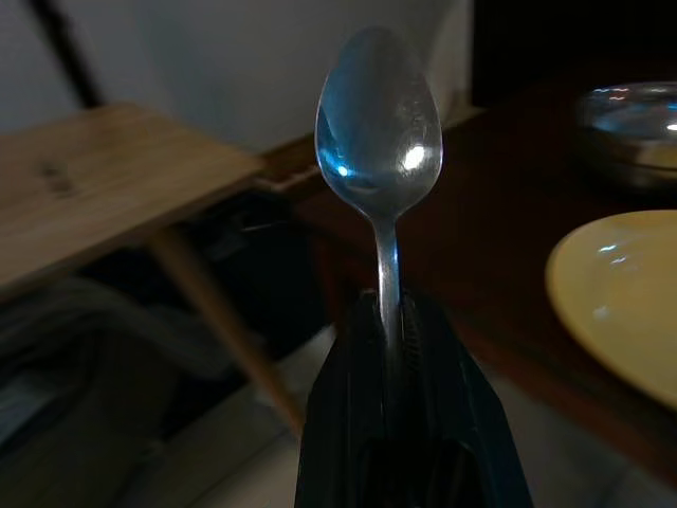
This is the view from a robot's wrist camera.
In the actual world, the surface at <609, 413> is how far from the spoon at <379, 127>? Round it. approx. 25 centimetres
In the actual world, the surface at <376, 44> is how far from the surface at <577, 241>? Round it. approx. 29 centimetres
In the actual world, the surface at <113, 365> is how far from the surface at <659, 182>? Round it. approx. 92 centimetres
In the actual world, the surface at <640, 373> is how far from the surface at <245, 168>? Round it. approx. 47 centimetres
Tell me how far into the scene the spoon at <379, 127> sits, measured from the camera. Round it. approx. 12 centimetres
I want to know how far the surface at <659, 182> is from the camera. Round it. approx. 38 centimetres
